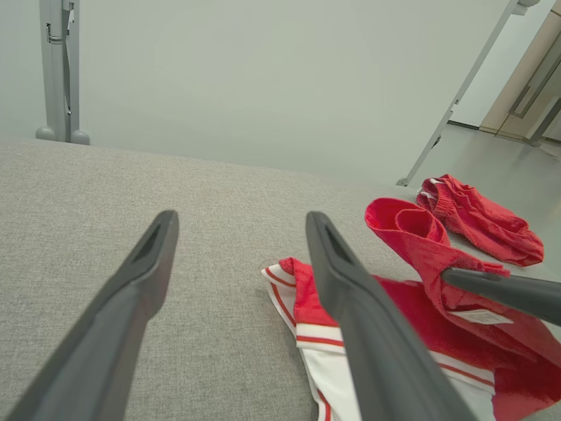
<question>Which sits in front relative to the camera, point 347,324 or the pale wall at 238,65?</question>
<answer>The closer one is point 347,324.</answer>
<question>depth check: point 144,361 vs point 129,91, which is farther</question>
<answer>The more distant is point 129,91.</answer>
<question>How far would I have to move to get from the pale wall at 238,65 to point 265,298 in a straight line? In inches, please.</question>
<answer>Roughly 22.4 in.</answer>
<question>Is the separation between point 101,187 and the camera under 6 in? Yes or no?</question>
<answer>No</answer>
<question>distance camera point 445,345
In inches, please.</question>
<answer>10.4 in from the camera.</answer>
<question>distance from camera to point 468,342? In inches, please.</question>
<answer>Roughly 10.4 in.</answer>
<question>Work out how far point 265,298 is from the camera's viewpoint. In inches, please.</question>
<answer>10.3 in, roughly.</answer>
